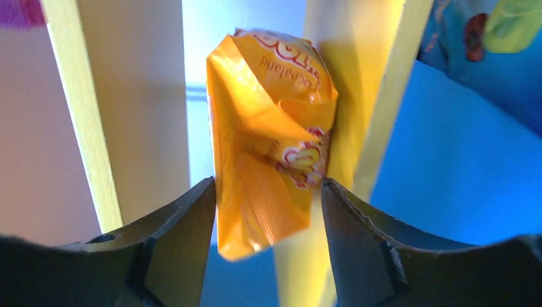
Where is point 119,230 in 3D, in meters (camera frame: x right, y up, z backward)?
(-0.043, -0.022, -0.082)

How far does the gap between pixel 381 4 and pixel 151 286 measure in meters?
0.138

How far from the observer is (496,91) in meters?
0.176

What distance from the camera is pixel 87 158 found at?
134mm

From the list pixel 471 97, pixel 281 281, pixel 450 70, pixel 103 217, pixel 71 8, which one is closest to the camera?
pixel 71 8

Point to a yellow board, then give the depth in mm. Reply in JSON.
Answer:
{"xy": [364, 90], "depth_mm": 144}

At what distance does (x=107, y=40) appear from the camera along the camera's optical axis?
129 mm

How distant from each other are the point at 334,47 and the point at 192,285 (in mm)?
159

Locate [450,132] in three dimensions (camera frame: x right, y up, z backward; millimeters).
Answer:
(162, 19, -259)

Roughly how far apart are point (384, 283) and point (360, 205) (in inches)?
1.48

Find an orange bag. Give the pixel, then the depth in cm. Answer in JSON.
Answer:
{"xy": [266, 138], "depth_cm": 15.8}

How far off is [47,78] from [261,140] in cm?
25.8

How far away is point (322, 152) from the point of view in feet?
0.562

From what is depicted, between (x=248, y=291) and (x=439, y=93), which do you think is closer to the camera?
(x=439, y=93)

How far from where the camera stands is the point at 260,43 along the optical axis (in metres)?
0.142

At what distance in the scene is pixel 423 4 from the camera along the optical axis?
0.371 ft

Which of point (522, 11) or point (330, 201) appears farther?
point (522, 11)

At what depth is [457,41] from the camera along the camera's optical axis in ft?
0.646

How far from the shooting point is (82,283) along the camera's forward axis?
0.050m
